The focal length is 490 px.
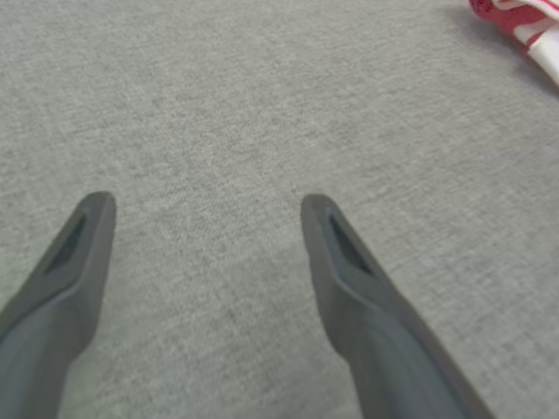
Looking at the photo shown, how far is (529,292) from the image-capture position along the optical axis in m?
0.129

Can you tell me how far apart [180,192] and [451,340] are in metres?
0.072

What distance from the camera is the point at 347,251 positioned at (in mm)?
92

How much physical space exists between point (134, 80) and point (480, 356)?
0.406 ft

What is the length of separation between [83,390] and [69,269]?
1.07 inches

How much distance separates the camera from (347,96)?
16.7 centimetres

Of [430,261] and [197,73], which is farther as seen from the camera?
[197,73]

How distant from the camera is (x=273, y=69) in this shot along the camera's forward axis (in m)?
0.171

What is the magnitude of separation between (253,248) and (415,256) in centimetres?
4.1

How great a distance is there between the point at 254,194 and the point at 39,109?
0.070 metres

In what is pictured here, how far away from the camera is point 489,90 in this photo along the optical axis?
7.33 inches

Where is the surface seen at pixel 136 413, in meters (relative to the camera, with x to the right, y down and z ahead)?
(-0.026, 0.038, 0.090)

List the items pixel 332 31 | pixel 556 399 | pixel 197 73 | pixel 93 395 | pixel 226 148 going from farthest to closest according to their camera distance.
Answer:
1. pixel 332 31
2. pixel 197 73
3. pixel 226 148
4. pixel 556 399
5. pixel 93 395

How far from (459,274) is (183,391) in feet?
0.239

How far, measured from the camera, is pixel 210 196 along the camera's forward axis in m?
0.127

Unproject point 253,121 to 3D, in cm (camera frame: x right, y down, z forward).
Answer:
(-0.8, -2.7, 15.0)

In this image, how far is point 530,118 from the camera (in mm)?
179

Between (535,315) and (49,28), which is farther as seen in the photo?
(49,28)

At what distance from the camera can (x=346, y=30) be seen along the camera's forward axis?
0.652ft

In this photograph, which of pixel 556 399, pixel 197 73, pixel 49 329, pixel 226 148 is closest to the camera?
pixel 49 329

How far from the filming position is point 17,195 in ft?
0.381

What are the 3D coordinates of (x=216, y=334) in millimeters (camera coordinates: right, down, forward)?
(-13, 26, 103)

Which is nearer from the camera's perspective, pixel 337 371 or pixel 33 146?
pixel 337 371
